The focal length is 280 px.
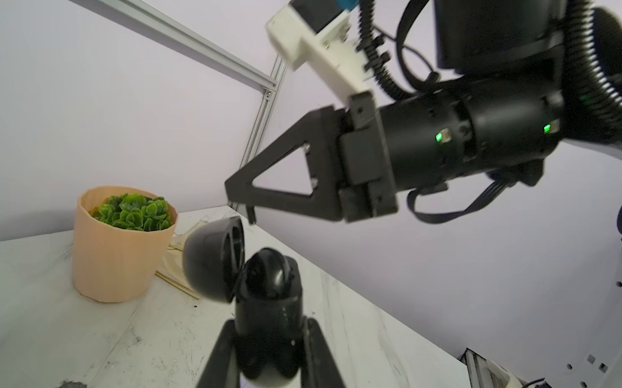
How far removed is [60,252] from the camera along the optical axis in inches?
16.35

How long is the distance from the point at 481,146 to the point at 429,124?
0.032 m

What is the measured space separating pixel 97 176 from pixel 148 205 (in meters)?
0.188

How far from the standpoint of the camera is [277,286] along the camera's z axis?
0.082 meters

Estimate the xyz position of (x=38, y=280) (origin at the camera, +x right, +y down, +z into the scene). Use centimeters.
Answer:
(-38.0, 11.4, 35.6)

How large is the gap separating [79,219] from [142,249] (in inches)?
3.46

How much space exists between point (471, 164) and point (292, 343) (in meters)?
0.156

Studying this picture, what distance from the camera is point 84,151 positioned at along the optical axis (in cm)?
45.8

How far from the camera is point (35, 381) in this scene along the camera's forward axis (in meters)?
0.265

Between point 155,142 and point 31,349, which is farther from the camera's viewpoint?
point 155,142

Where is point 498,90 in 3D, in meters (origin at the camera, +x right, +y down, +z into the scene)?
(0.108, -0.058, 0.181)

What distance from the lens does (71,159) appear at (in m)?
0.447

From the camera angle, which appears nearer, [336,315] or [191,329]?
[191,329]

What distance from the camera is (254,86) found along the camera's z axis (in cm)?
80.4

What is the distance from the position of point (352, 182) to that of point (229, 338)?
3.91 inches

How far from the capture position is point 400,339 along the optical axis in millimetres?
658

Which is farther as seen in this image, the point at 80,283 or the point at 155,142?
the point at 155,142

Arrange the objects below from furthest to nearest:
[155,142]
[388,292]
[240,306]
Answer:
1. [388,292]
2. [155,142]
3. [240,306]

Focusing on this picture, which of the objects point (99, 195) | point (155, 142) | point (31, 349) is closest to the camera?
point (31, 349)

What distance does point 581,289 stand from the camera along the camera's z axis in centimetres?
67.3

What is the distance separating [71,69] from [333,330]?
2.049 ft

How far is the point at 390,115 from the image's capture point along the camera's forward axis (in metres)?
0.183

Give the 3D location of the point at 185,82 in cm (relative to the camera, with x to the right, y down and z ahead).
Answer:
(-28.0, -23.1, 58.5)
